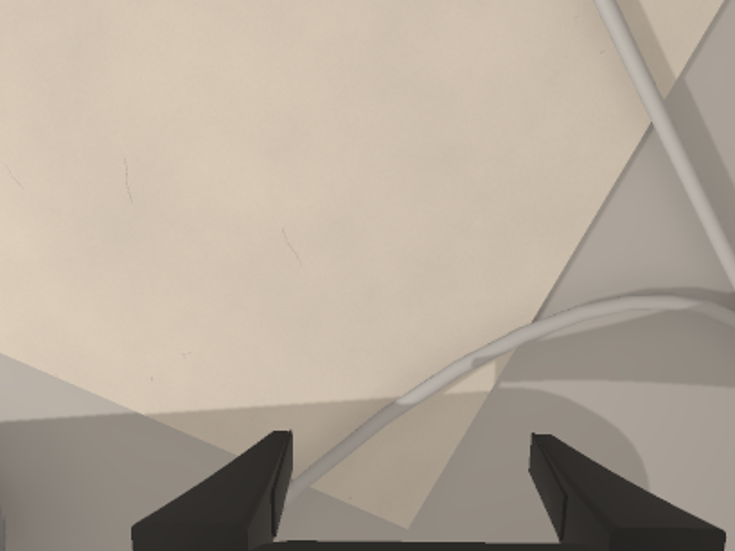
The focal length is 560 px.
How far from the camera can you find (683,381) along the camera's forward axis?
0.185 meters

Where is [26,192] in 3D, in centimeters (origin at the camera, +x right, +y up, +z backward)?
(-10.2, 2.5, -16.9)

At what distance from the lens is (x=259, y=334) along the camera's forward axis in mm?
180

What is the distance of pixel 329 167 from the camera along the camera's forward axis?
0.166m

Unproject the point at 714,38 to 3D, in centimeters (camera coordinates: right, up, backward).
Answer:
(10.0, 6.8, -15.7)

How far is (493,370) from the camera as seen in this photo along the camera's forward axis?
183 millimetres

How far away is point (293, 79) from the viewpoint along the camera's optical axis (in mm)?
159

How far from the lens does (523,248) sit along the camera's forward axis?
0.172m

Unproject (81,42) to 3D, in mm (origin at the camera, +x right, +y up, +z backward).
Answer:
(-80, 66, -157)

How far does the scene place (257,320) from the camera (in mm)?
179

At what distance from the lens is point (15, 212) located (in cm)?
17.0

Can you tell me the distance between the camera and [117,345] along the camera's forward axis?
0.181m
